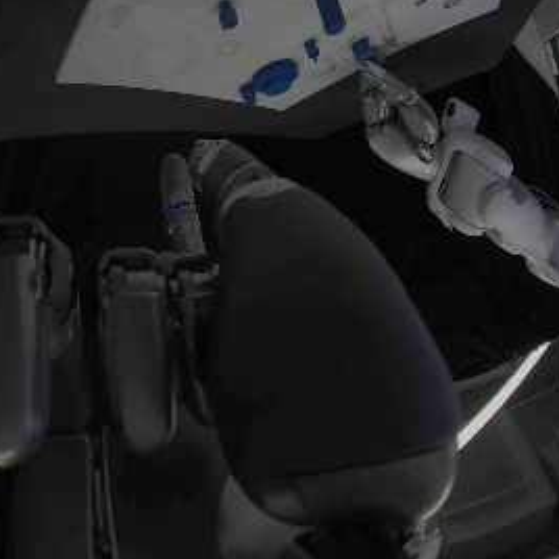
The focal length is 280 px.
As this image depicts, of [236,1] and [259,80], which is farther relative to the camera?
[259,80]

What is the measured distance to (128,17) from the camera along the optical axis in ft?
0.45

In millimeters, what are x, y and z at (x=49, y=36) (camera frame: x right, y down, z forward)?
(-160, -132, 121)

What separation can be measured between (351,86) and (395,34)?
0.653 ft

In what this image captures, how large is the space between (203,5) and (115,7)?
0.06m

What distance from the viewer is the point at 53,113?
0.662 ft

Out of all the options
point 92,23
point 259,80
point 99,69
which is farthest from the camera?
point 259,80

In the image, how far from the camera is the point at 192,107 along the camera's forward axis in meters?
0.34

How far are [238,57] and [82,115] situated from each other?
182 millimetres

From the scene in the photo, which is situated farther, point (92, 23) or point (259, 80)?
point (259, 80)

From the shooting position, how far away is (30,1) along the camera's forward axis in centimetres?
8.8

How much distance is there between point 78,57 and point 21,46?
46 mm

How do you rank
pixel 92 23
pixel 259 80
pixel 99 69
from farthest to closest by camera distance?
pixel 259 80 > pixel 99 69 > pixel 92 23

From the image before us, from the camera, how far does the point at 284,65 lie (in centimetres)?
28.8

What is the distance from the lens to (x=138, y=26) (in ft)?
0.49

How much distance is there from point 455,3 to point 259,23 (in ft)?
0.79

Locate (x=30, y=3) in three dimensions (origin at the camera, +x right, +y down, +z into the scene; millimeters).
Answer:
(-150, -129, 89)

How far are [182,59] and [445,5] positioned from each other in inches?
11.75

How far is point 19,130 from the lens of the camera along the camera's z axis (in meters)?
0.19

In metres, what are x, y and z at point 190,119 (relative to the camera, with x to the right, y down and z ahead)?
(-0.133, -0.192, 0.380)

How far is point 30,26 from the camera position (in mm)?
103

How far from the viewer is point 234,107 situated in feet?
1.31
